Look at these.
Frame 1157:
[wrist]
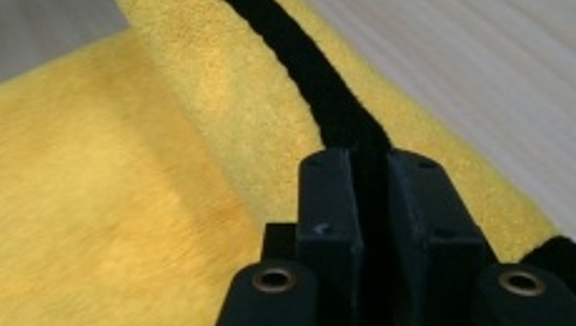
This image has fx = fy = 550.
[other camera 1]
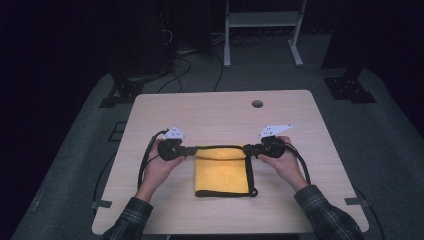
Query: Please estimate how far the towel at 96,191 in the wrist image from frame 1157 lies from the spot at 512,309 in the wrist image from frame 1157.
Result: 6.5 inches.
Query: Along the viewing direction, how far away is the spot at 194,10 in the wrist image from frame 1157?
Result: 6.7 inches.
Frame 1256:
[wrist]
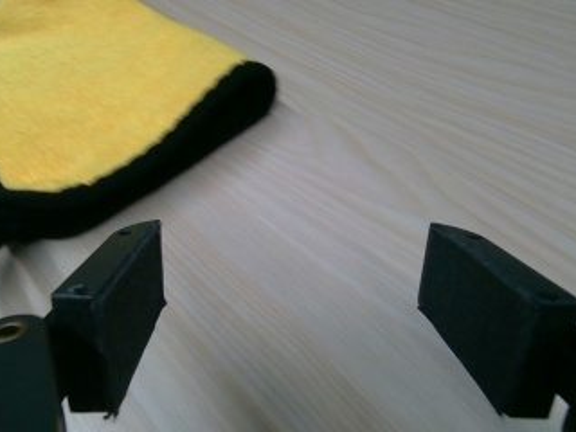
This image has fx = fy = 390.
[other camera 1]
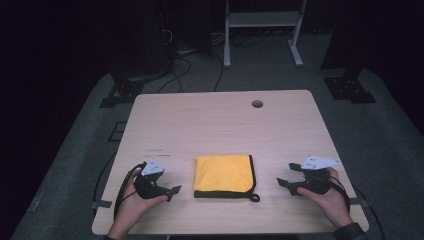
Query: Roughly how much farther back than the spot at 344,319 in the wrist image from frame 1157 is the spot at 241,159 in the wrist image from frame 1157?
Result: 2.7 inches.
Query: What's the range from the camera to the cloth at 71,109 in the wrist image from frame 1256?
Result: 8.1 inches.
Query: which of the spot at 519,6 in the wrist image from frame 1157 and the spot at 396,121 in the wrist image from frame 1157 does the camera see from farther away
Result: The spot at 519,6 in the wrist image from frame 1157.
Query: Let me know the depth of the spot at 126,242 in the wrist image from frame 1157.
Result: 7.2 inches.
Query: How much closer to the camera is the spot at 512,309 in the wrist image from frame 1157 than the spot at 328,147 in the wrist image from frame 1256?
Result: 5.3 inches.
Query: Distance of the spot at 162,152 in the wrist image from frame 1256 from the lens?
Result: 7.0 inches.
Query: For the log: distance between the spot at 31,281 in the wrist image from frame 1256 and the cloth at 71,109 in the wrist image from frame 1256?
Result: 4.1 inches.
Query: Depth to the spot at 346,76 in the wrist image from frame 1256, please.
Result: 9.2 inches.
